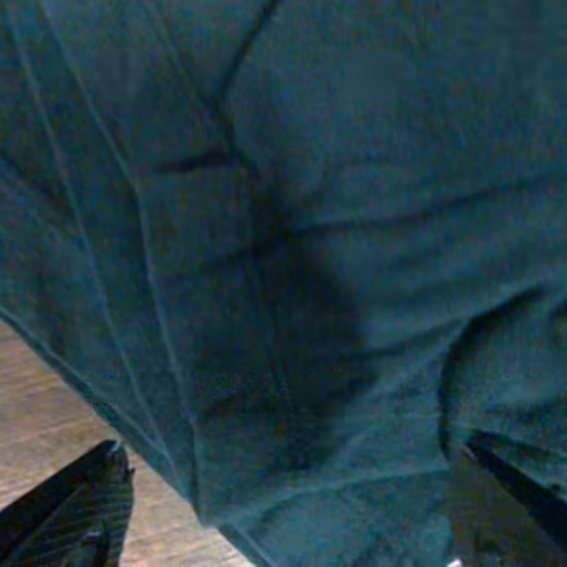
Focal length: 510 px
So if I just push forward from here, do I pass within 2 centimetres of the garment near (x=422, y=237)? Answer yes or no.
=> No
Need depth of the garment near (x=422, y=237) from the camera. Report lengths in cm. A rough figure will do.
=> That's 14 centimetres.
